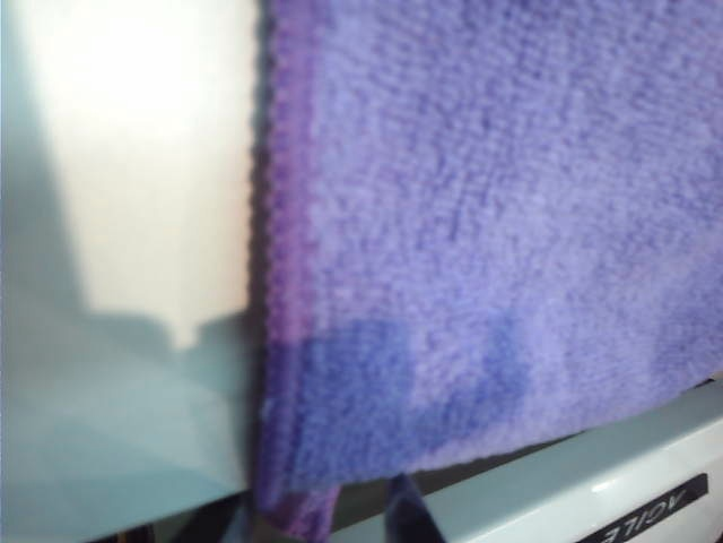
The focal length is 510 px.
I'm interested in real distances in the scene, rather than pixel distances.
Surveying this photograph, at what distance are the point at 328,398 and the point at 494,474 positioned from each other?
0.496ft

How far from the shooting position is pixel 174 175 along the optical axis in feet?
0.185

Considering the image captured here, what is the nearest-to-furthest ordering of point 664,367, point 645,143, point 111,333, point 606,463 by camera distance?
point 111,333 → point 645,143 → point 664,367 → point 606,463

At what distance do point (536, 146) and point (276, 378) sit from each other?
53 millimetres

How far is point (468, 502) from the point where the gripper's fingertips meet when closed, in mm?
114

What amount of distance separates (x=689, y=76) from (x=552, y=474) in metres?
0.167

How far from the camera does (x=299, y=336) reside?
7.0cm

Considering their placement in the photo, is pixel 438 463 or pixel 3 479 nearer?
pixel 3 479

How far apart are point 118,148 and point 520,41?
5.2 centimetres

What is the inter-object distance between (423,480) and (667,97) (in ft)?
0.501

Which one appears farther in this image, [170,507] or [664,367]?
[664,367]

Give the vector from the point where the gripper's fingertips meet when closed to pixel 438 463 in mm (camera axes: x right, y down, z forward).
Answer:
(22, -2, 1)

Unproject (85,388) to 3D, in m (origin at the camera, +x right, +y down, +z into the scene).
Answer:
(-0.036, 0.014, 0.064)

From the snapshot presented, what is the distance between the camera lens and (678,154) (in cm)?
9.9

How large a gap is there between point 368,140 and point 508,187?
0.028m

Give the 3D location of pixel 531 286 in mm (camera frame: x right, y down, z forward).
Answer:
(30, 3, 96)

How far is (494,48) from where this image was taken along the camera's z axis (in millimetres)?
68

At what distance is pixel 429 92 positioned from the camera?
6.6 centimetres

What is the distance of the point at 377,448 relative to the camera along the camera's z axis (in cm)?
8.5

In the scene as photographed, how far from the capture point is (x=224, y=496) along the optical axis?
0.275 ft

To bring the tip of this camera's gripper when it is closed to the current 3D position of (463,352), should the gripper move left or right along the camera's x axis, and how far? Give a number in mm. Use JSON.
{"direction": "right", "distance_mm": 25}

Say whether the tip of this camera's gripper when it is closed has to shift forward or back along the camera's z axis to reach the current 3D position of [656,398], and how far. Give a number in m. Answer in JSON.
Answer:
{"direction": "forward", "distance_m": 0.042}

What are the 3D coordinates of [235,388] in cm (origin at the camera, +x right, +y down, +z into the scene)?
(-2.0, 1.7, 7.6)

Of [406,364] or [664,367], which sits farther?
[664,367]

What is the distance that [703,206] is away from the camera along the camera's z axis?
11.1 cm

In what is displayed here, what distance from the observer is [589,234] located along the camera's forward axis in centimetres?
9.8

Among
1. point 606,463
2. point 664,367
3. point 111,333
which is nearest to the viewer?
point 111,333
